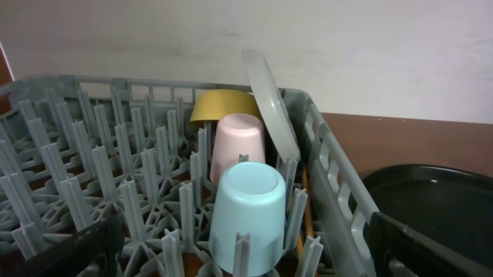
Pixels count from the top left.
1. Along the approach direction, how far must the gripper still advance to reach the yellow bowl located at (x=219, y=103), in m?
0.274
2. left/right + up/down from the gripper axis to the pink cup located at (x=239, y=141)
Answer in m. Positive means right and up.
[-0.009, -0.058]
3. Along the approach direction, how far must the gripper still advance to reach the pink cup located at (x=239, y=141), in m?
0.188
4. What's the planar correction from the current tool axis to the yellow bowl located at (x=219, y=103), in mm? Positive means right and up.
[-39, -40]
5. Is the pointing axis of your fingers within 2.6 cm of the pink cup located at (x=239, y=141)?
No.
